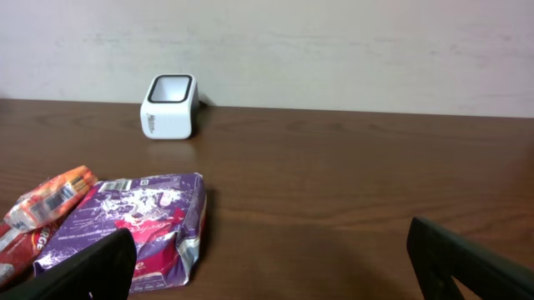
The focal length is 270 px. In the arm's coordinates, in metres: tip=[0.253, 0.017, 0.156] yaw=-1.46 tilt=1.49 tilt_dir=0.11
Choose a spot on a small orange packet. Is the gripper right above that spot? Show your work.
Small orange packet: pixel (43, 204)
Spot straight below the gripper: below the picture
Offset right in the picture ≈ -0.216 m
Offset up in the picture ≈ 0.134 m
Picture right, in the arm's axes = (cos(yaw), sin(yaw)) = (cos(-1.46), sin(-1.46)) = (0.111, -0.994)
Picture up, in the arm's axes = (-sin(yaw), cos(yaw)) = (0.994, 0.111)
Move = offset right · picture right + offset up · picture up = -0.216 · (0.111, -0.994) + 0.134 · (0.994, 0.111) = (0.109, 0.230) m
New position = tip + move = (0.253, 0.017) + (0.109, 0.230) = (0.362, 0.247) m
Length of the move = √(0.109² + 0.230²) = 0.255 m
Lined up (within 0.02 m)? 0.255 ≥ 0.02, so no
